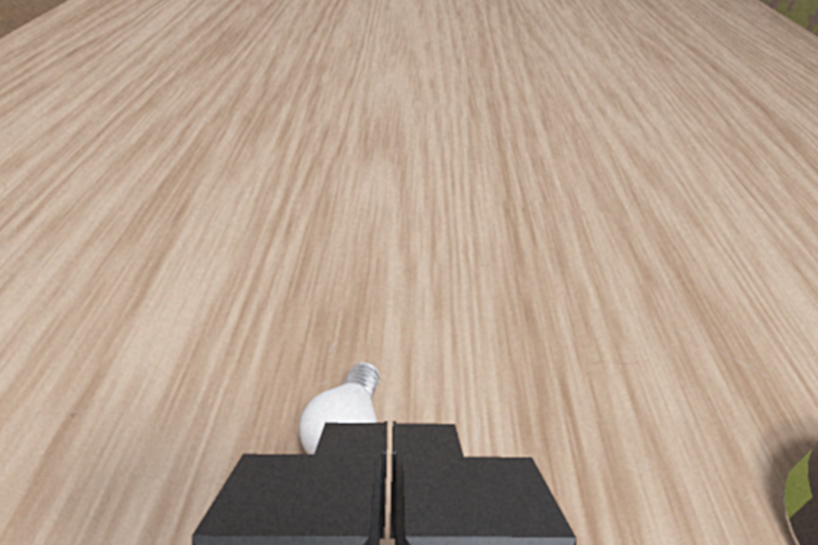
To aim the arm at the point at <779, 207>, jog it 277 millimeters to the right and 58 millimeters up.
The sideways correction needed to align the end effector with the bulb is 16 millimeters to the left.
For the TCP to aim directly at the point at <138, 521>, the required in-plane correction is 78 millimeters to the left and 39 millimeters down.
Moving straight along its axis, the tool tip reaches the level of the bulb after 61 millimeters.
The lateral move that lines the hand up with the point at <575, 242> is 107 millimeters to the right.
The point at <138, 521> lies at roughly 181 millimeters from the camera.
